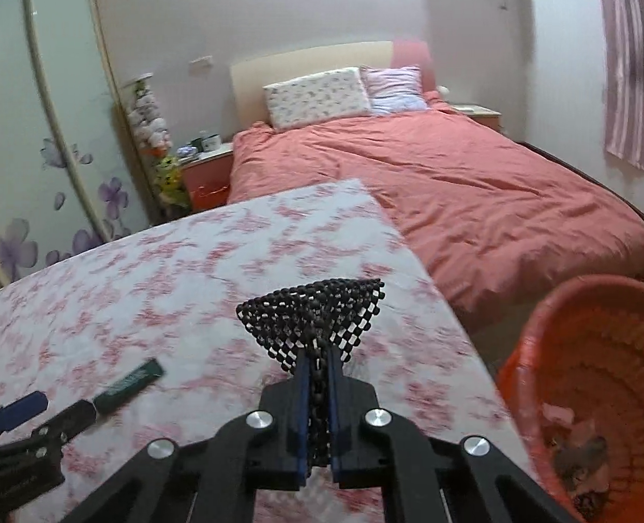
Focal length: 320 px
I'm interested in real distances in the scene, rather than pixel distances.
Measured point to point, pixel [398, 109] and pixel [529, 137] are 1.62 metres apart.
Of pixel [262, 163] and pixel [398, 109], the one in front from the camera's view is pixel [262, 163].
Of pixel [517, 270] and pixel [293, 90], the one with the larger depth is pixel [293, 90].
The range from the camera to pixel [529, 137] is 2.47 metres.
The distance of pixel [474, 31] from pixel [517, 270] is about 2.53 metres.
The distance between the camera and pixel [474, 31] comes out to 1.92 metres.
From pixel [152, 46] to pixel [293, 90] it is 1.15 metres.
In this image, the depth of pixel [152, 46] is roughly 1.67 metres.
